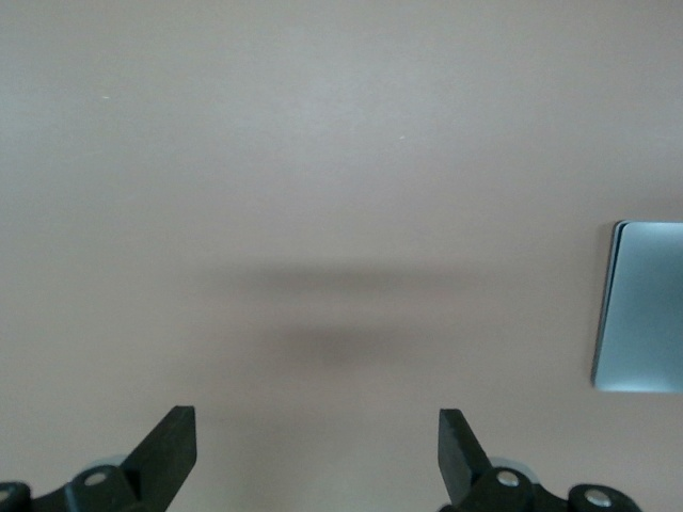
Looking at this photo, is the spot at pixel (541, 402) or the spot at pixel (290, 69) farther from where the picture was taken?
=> the spot at pixel (541, 402)
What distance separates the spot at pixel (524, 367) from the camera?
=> 0.506 m
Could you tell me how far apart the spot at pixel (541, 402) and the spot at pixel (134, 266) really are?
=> 0.523 m
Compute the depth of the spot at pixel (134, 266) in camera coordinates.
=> 0.483 m
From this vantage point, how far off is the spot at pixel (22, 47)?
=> 0.437 m
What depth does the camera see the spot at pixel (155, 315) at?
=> 0.494 m
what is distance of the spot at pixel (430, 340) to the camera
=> 0.500 m
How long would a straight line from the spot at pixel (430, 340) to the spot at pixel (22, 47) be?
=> 0.554 m
